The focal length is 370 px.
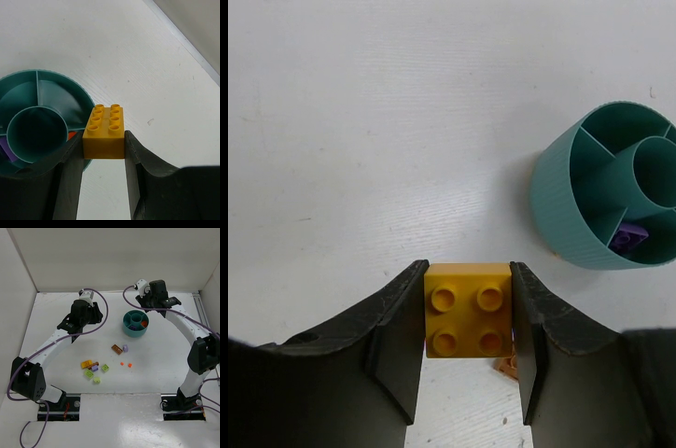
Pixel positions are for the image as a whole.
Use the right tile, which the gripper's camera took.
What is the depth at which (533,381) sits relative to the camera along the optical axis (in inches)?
2.97

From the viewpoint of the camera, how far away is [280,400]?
0.159 feet

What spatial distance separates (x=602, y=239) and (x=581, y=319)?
9.23 inches

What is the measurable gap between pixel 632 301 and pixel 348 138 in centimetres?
34.3

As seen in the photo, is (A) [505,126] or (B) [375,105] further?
(A) [505,126]

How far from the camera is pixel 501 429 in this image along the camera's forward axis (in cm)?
32.9

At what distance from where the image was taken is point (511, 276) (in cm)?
12.6

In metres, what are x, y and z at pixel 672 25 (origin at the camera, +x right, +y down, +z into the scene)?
(0.314, -0.283, 0.494)

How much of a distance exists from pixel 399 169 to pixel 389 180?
0.59 inches

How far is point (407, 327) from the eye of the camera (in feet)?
0.345

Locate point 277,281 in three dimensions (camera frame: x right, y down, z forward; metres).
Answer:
(-0.142, 0.047, 0.308)

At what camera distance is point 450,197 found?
35.9 centimetres

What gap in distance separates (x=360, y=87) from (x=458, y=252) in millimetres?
183

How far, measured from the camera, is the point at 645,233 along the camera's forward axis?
30.6 cm

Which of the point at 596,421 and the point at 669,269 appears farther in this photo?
the point at 669,269

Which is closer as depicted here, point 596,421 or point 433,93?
point 596,421

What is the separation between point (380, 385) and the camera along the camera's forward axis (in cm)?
7.9
